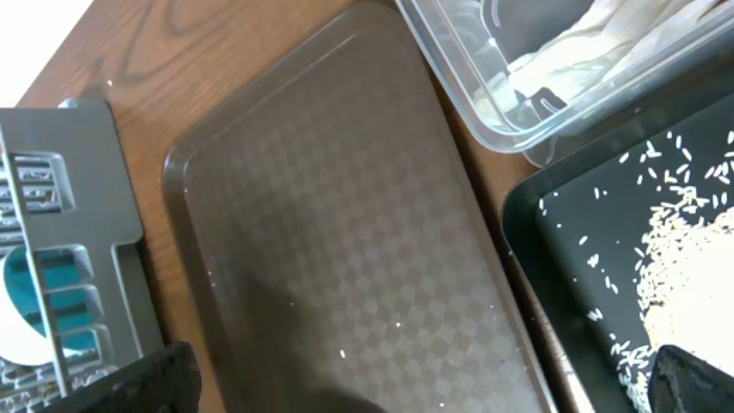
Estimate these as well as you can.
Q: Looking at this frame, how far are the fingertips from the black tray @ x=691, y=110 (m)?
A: 0.219
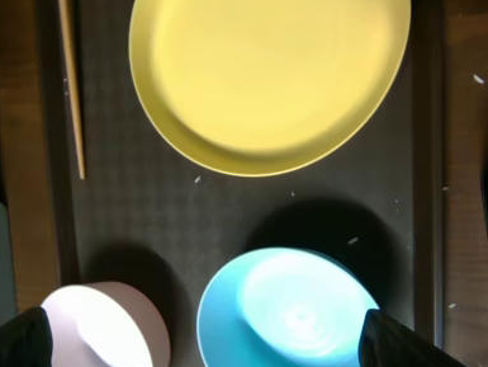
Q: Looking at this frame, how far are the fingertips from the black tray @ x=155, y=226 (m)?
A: 0.241
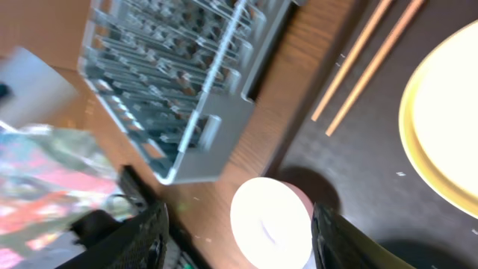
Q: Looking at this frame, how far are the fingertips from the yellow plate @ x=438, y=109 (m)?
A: 0.247
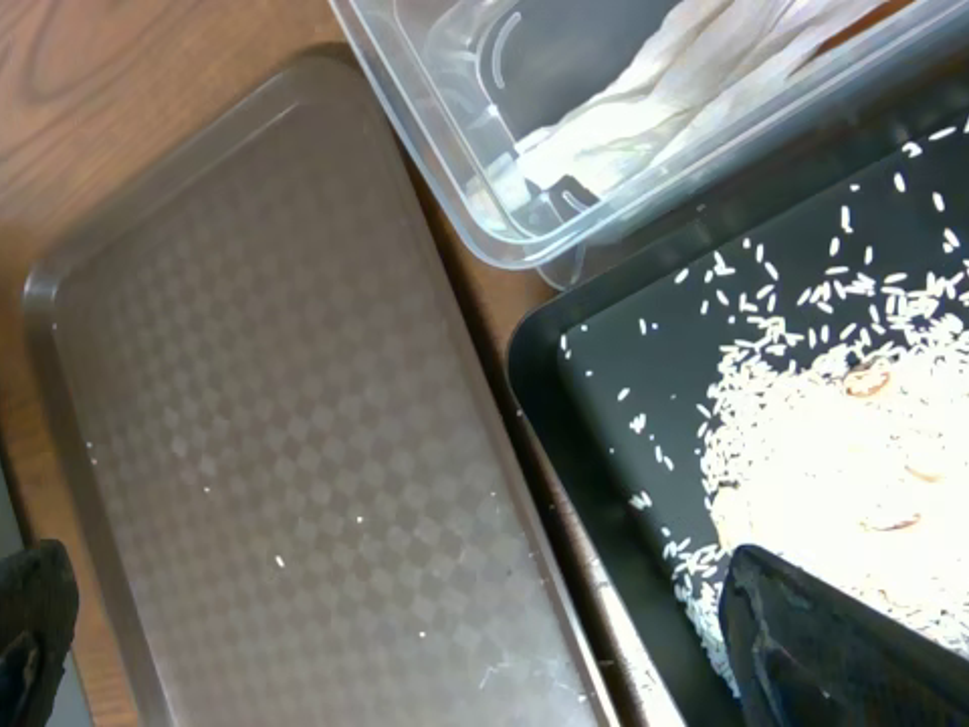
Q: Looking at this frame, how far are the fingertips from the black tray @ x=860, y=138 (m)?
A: 0.228
